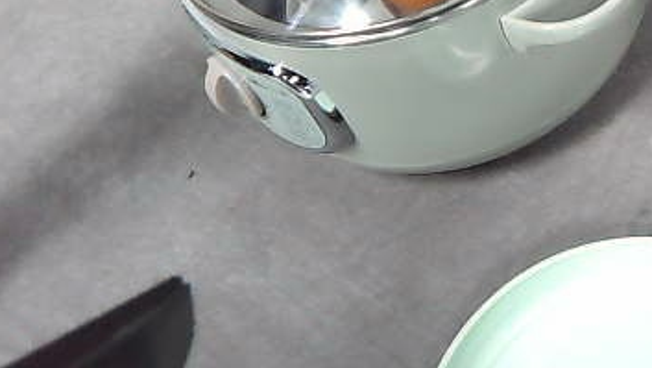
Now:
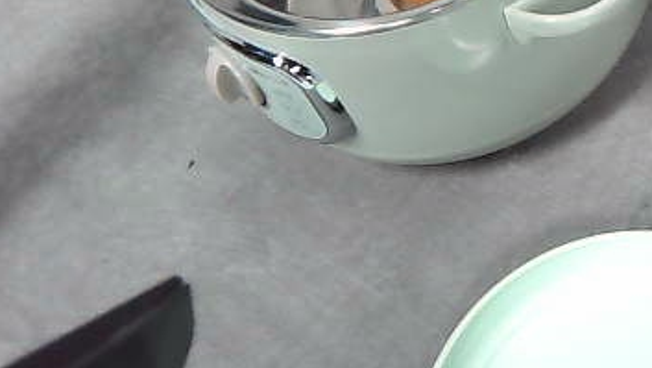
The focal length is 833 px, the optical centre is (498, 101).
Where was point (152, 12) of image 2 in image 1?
[152, 23]
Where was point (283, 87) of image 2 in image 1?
[282, 98]
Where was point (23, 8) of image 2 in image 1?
[23, 20]
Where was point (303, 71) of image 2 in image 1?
[302, 81]
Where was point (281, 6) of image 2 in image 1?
[280, 16]
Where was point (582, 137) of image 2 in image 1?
[581, 144]
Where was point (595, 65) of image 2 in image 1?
[593, 72]
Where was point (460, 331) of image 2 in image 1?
[460, 340]
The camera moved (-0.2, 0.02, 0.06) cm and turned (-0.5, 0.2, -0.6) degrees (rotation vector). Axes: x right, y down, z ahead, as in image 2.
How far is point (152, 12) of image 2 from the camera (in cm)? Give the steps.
In image 1: (152, 23)
Lens distortion: small
Corrected for the turn = (152, 23) rotated by (0.5, -0.2, 0.6) degrees = (149, 12)
Parallax in x = 149 - 152 = -3 px, too small to triangulate
Estimated depth ≈ 60.1 cm
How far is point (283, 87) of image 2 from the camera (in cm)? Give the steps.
In image 1: (282, 98)
Lens distortion: small
Corrected for the turn = (282, 98) rotated by (0.5, -0.2, 0.6) degrees = (279, 88)
Parallax in x = 279 - 283 = -4 px, too small to triangulate
Estimated depth ≈ 39.8 cm
